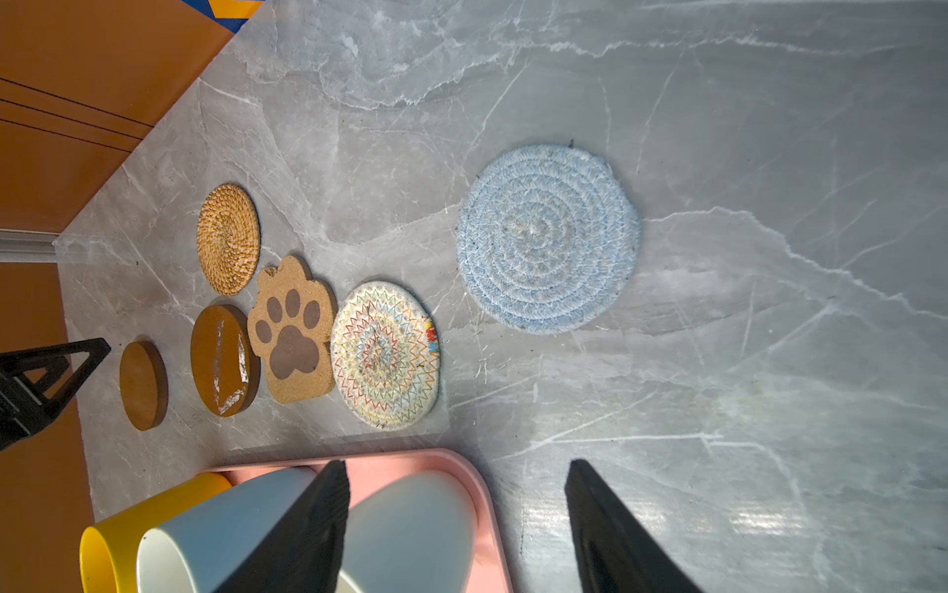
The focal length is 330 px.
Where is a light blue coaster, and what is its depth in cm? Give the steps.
Location: (548, 237)
Opposite edges: (456, 239), (640, 239)
Size in the image = 640 - 456 = 184 px
Real size ~ 10.6 cm
Distance = focal length * real size / size in the image = 330 * 10.6 / 184 = 19.0 cm
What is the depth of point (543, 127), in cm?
20.0
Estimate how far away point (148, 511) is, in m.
0.299
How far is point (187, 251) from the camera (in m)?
0.390
